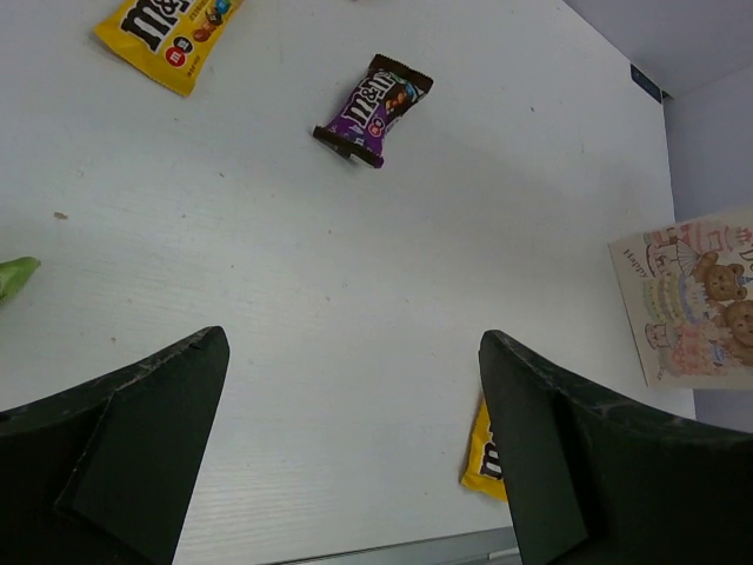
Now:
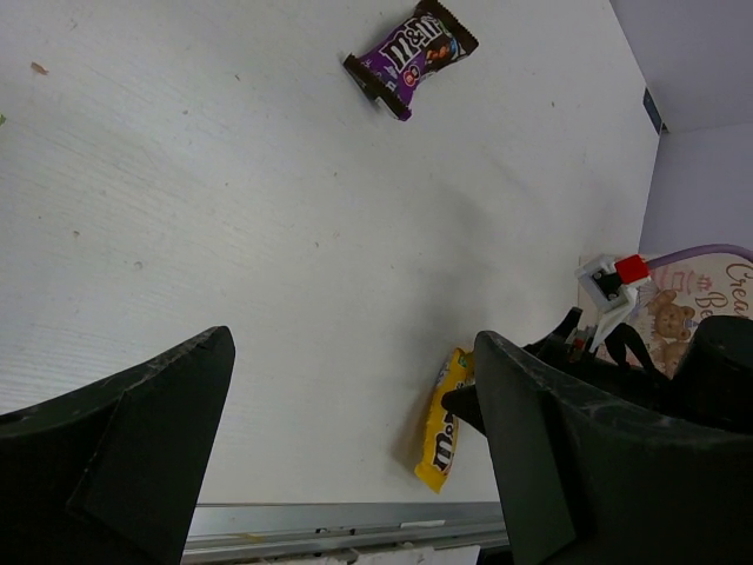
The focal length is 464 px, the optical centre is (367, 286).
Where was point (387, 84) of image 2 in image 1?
[355, 141]
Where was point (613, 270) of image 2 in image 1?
moved
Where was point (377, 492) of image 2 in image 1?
[450, 524]
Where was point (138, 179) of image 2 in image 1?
[155, 282]
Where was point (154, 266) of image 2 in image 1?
hidden
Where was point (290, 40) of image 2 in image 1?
[260, 131]
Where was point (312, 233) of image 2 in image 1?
[321, 289]
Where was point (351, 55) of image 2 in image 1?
[317, 127]
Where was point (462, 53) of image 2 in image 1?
[421, 93]
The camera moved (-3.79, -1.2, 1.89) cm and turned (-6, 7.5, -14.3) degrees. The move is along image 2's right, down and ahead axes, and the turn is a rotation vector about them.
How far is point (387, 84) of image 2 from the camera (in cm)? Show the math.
Match in image 1: (355, 141)
Lens distortion: small
Without the rotation = (355, 141) rotated by (6, -7.5, 14.3) degrees = (337, 79)
Shift in x = 337 − 387 = -50 px
Pixels from centre = 337 − 367 = -30 px
Depth = (focal length × move right − pixels from centre × move ahead) ÷ shift = (464 × (-3.79) − (-30) × 1.89) ÷ (-50) = (-1758.56 − (-56.7)) ÷ (-50) = -1701.86 ÷ (-50) = 34.0 cm
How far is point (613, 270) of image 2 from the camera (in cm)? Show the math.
Match in image 1: it moved, so can't triangulate
Estimated depth ≈ 35.6 cm
